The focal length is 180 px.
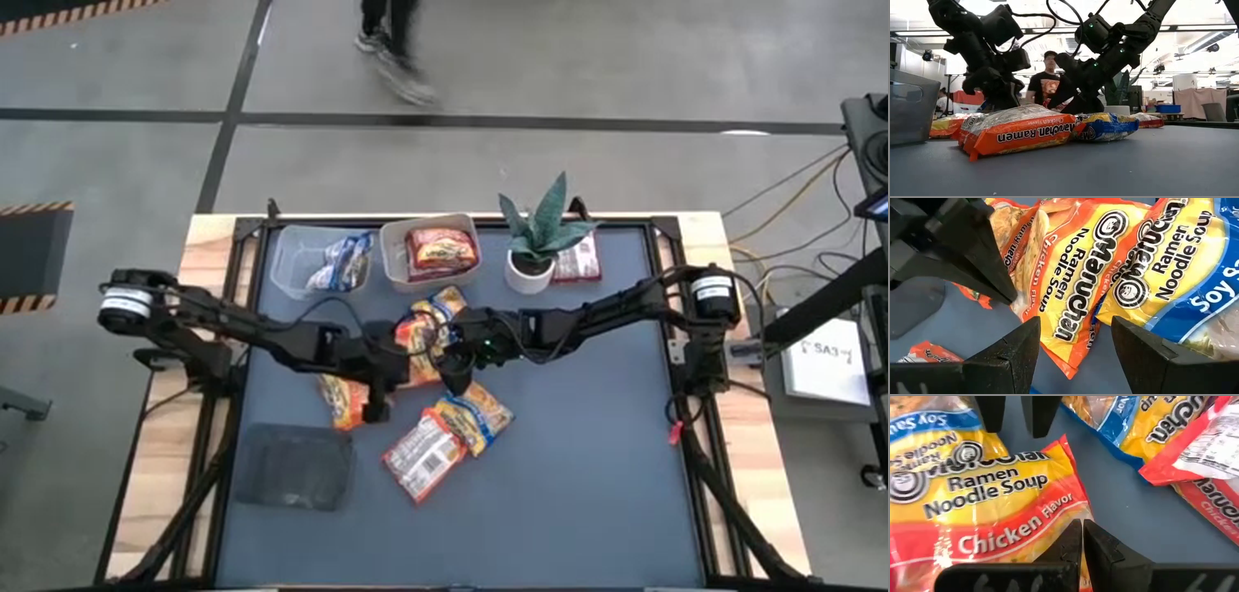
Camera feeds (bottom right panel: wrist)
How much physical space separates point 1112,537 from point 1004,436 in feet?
0.459

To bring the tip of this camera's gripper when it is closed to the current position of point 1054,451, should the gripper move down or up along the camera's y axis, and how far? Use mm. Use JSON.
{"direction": "up", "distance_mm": 53}

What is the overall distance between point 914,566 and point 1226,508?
0.615ft

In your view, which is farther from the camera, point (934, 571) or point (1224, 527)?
point (1224, 527)

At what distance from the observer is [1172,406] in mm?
129

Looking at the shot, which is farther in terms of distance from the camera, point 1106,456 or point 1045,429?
point 1106,456

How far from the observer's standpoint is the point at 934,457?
13.4 centimetres

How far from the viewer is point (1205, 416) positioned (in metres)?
0.126

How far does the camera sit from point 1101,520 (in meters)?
0.141

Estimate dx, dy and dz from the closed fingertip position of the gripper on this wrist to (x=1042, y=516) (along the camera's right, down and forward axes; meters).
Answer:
(-0.025, -0.006, 0.004)

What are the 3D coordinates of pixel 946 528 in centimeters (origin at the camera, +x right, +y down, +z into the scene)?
(-6.8, 1.9, 10.0)

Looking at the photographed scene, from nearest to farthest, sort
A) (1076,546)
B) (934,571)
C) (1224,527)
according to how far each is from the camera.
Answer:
(1076,546) < (934,571) < (1224,527)

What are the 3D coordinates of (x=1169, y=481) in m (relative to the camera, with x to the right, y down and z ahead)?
(0.072, -0.010, 0.121)

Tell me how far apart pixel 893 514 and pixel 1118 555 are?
0.120 metres

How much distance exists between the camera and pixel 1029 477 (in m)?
0.117

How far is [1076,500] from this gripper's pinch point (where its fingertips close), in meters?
0.019

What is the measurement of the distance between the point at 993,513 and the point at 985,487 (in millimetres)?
17

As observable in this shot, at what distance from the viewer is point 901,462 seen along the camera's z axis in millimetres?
133

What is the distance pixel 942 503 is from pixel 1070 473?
0.267 feet

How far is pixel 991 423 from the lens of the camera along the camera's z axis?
12.9cm

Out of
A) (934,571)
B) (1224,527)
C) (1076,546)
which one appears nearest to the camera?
(1076,546)

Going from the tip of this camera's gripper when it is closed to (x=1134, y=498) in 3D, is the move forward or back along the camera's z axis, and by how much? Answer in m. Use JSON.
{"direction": "forward", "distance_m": 0.034}

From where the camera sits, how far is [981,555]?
3.94 inches

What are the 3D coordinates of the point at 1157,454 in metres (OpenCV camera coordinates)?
(0.067, -0.030, 0.128)

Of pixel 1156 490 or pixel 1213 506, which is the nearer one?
pixel 1213 506

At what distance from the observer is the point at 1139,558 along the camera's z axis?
0.198ft

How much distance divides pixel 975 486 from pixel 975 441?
0.053 m
